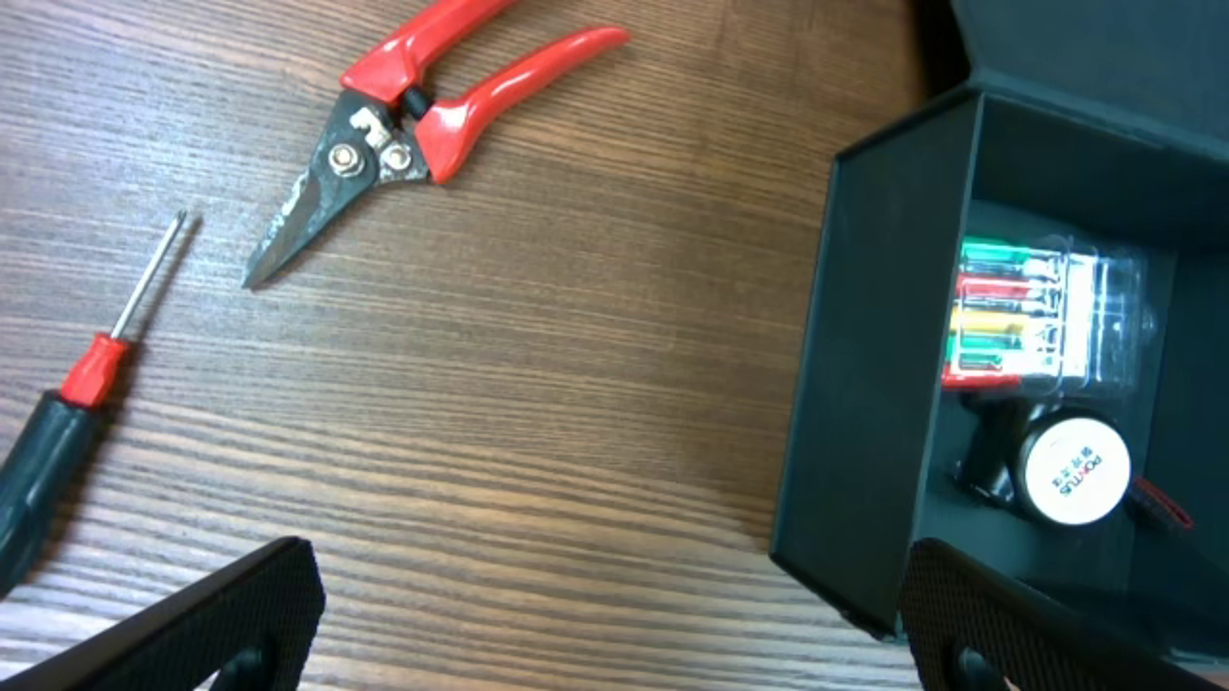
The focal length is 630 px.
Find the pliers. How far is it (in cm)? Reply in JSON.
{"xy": [373, 154], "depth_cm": 22.6}
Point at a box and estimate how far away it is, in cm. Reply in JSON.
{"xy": [1072, 144], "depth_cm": 22.2}
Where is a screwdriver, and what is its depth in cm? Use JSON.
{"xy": [52, 444], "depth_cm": 20.4}
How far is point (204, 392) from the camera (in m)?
0.23
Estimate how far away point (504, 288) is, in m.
0.25
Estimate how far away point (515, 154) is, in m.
0.25
